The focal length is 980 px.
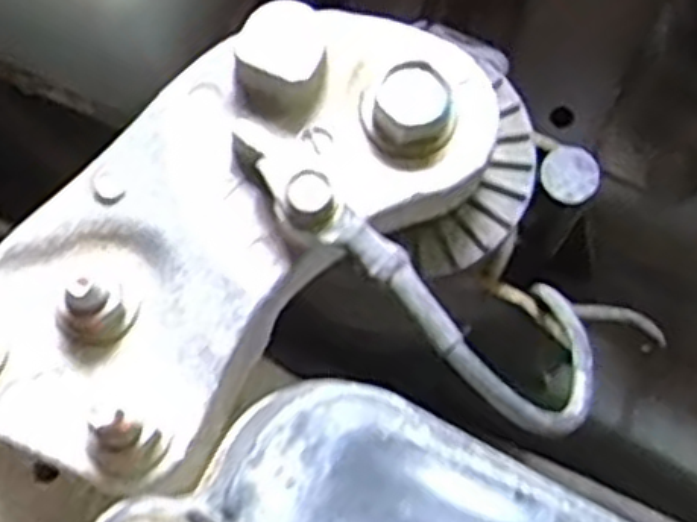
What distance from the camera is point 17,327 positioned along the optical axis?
22.9 centimetres

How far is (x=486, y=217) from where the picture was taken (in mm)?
254

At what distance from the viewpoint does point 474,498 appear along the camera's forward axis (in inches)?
5.91

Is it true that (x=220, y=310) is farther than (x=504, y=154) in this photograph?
No

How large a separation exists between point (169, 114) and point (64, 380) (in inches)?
2.59

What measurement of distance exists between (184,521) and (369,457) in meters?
0.035

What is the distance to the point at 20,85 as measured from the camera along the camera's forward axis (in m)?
0.366

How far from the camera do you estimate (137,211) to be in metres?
0.233

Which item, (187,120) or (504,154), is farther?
(504,154)

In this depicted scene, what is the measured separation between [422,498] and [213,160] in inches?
4.30

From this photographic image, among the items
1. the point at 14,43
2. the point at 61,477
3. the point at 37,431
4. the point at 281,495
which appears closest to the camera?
the point at 281,495

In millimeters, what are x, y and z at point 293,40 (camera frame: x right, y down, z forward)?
(-13, -52, 232)

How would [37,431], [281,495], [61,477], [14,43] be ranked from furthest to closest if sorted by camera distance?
[14,43] → [61,477] → [37,431] → [281,495]

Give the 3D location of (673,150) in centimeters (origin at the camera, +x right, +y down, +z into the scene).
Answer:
(10.9, -3.7, 32.4)

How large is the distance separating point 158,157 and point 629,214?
17.9 cm

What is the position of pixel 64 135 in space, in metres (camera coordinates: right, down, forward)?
(-0.106, -0.047, 0.373)

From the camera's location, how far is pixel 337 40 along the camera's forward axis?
23.6 centimetres

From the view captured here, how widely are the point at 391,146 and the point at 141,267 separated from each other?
6.5 cm

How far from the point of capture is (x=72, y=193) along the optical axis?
0.234 metres

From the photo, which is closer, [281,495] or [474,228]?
[281,495]

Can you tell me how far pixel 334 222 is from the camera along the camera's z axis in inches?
8.57

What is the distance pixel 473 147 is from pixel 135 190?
8.0cm

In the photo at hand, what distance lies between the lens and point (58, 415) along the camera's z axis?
0.223 m
